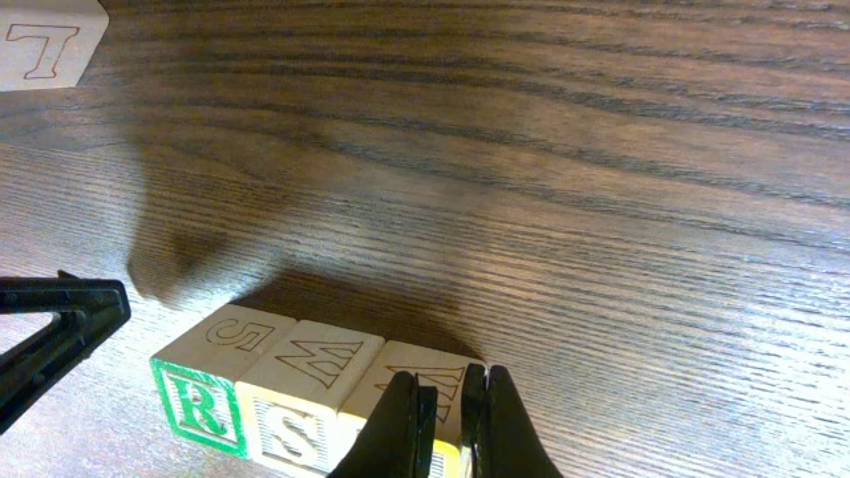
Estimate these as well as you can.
Gripper aimed at the green-bordered cube, within 3.5 centimetres? (yes/no)

no

How far forward is the green-bordered cube, measured from the fingertips along where the gripper points? A rough figure will do.

2 centimetres

